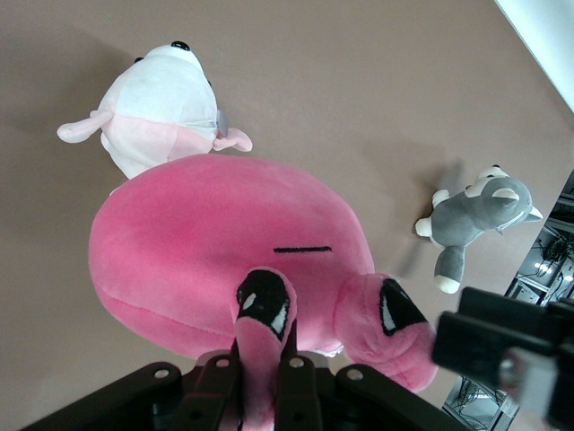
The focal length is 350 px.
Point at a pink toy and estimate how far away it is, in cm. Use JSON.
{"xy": [216, 249], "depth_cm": 17.4}
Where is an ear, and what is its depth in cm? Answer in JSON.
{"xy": [70, 132], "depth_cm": 27.7}
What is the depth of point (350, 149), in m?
0.597
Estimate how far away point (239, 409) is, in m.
0.118
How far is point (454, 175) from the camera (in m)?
0.754
